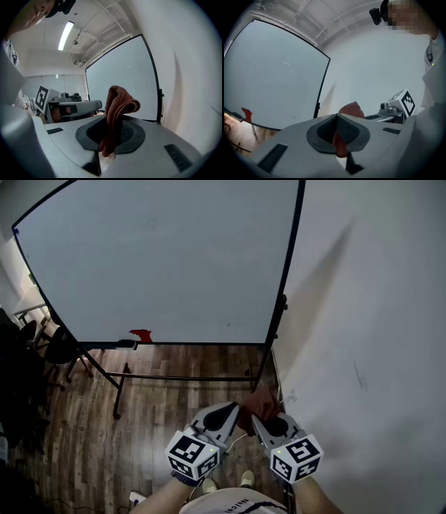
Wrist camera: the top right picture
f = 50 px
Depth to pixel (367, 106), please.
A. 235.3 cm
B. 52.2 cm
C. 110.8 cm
B
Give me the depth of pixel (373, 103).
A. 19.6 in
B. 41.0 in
A
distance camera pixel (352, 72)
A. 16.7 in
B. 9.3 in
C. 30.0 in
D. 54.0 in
C
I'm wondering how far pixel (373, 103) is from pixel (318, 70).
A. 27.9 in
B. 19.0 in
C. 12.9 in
A
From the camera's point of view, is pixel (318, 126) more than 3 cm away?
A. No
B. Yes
B
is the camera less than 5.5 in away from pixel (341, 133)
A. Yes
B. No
A
